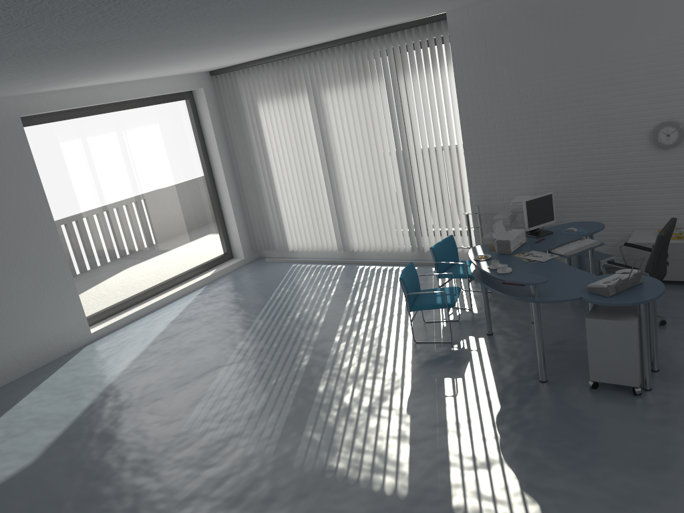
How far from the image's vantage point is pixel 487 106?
7.11 meters

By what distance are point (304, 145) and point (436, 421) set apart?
5.42 meters

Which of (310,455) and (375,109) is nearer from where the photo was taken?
(310,455)

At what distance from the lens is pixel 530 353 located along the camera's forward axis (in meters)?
5.38

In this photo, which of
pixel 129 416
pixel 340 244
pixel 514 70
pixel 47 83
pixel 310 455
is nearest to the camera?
pixel 310 455

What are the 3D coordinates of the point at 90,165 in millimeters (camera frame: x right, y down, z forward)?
(-3476, -1260, 8188)

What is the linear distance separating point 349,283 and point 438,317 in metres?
1.94

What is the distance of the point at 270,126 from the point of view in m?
9.22

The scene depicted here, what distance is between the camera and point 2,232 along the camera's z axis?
22.8 ft

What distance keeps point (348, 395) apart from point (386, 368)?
53 centimetres

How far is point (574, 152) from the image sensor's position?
673 centimetres

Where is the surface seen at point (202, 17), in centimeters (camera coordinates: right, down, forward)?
(-91, -156, 386)

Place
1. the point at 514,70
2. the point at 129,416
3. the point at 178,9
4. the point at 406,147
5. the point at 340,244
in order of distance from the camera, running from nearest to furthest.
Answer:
the point at 178,9 → the point at 129,416 → the point at 514,70 → the point at 406,147 → the point at 340,244

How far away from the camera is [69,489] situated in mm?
4658

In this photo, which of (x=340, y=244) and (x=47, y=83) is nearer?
(x=47, y=83)

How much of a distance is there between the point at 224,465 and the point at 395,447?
1335 mm

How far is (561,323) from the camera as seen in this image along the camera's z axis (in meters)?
5.83

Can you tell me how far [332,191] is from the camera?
8883 millimetres

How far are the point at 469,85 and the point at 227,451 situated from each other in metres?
4.99

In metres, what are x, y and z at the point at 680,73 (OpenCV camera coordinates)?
(3.39, -1.82, 5.91)

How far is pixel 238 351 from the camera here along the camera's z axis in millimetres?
6661

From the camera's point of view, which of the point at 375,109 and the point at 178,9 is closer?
the point at 178,9

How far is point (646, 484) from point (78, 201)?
7.35 meters
